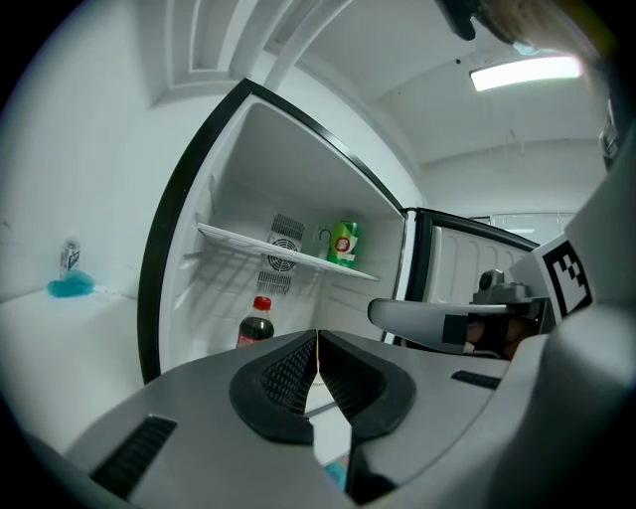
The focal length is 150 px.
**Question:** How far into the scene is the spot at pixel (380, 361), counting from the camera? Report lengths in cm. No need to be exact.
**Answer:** 6 cm

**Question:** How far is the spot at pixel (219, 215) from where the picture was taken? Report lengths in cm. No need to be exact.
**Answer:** 28 cm

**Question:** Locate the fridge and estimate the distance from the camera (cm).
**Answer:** (288, 169), 24 cm

